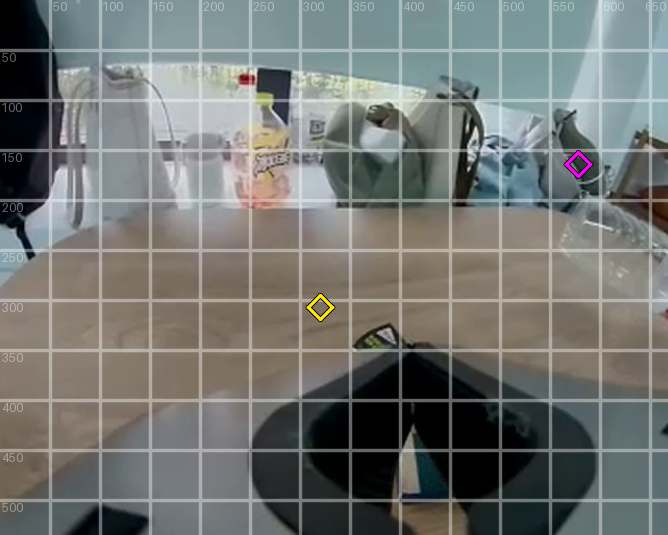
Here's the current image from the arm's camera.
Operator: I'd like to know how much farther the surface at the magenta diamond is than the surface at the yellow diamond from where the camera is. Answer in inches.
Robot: 10.7
